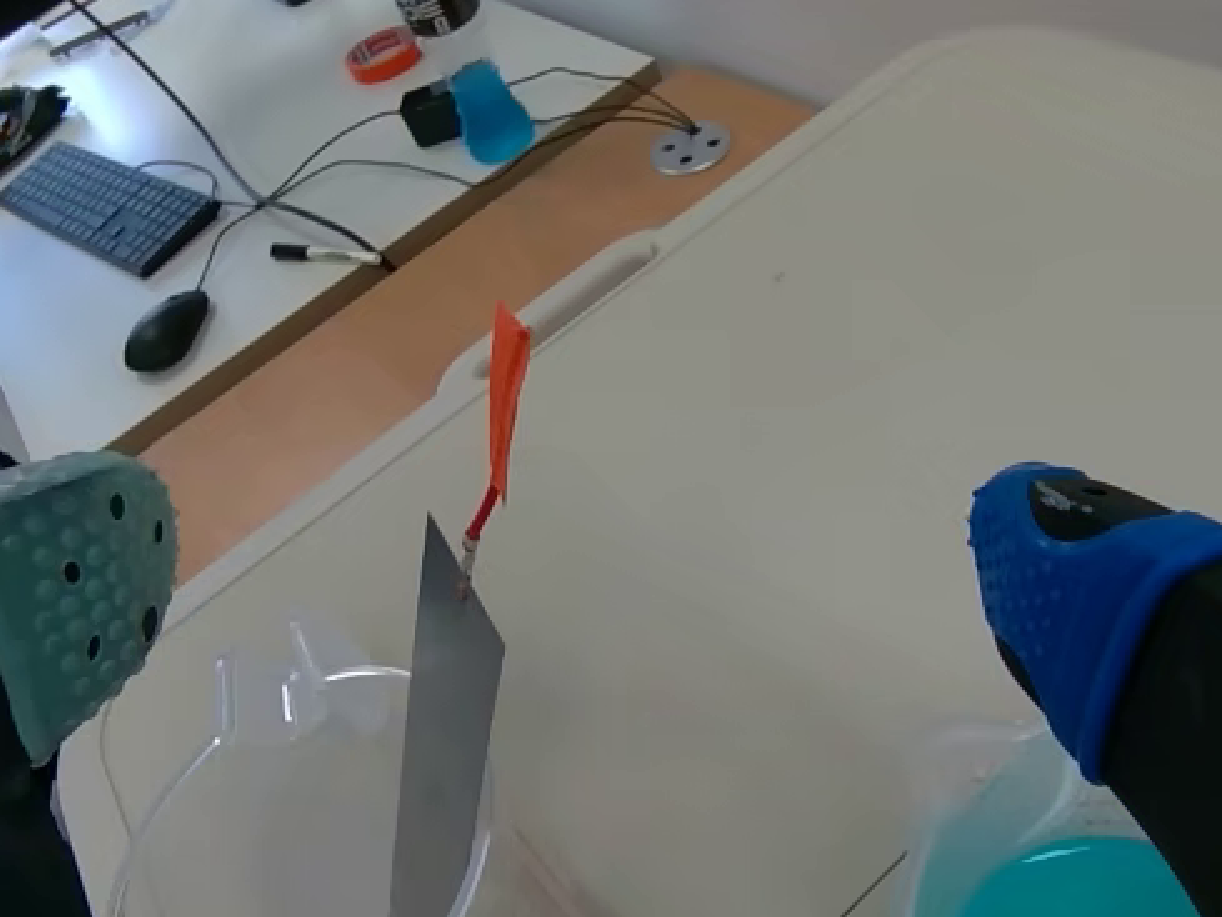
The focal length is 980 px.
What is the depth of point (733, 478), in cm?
35.8
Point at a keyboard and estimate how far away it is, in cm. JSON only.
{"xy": [96, 203], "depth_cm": 109.3}
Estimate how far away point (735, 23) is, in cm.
87.8
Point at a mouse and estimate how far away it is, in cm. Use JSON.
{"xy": [163, 336], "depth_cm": 87.2}
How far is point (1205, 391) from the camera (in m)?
0.326
